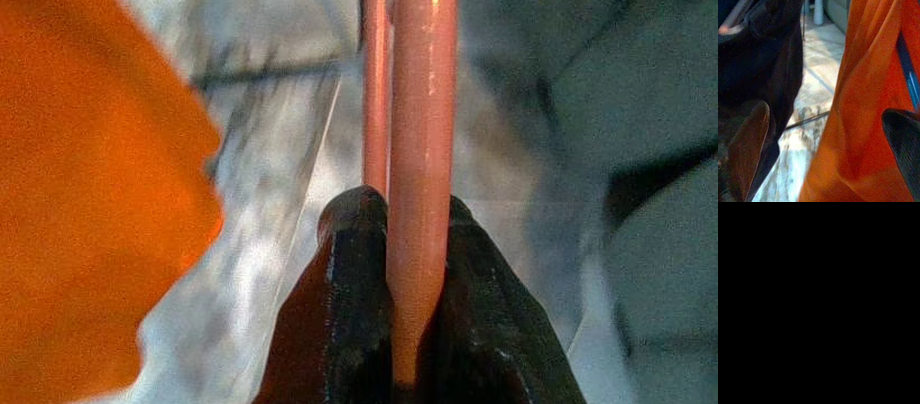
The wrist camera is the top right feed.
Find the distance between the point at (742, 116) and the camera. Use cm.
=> 7.5 centimetres.
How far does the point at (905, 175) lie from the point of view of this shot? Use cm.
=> 8.0 centimetres.
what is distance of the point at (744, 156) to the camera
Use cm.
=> 6.7 centimetres.
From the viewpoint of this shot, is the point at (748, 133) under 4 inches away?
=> Yes.
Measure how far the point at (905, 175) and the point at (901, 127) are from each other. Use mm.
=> 21 millimetres.
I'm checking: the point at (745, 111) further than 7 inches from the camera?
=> No.
